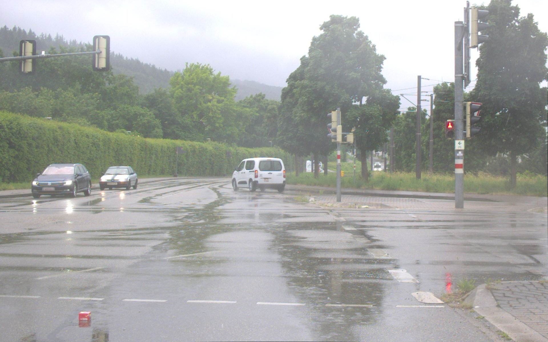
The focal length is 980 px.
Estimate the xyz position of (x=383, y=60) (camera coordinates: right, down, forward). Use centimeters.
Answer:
(610, -580, 5340)

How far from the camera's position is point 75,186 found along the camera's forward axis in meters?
41.8

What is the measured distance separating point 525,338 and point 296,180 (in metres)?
54.2

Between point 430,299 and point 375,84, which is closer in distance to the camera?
point 430,299

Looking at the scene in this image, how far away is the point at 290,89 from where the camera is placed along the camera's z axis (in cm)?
6494

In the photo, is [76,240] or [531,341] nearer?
[531,341]

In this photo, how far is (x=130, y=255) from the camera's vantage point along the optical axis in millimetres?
15437

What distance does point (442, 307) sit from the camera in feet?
32.7

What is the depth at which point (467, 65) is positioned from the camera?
31.6 meters

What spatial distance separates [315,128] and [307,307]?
4460cm

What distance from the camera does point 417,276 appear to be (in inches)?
500

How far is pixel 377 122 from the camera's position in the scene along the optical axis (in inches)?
2042

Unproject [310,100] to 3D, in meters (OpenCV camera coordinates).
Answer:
(2.07, -3.62, 53.39)

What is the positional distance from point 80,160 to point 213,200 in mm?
32626

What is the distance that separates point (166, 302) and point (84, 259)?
14.5 feet

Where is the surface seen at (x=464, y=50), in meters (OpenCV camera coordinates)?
(6.20, -3.78, 31.59)

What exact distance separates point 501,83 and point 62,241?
3157 centimetres

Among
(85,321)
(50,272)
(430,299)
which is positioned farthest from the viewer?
(50,272)

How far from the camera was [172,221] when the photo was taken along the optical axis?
23292mm

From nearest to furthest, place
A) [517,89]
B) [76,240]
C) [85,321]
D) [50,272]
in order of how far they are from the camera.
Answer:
[85,321] < [50,272] < [76,240] < [517,89]

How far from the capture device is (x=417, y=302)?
34.1 feet

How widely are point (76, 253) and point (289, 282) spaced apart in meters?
4.90
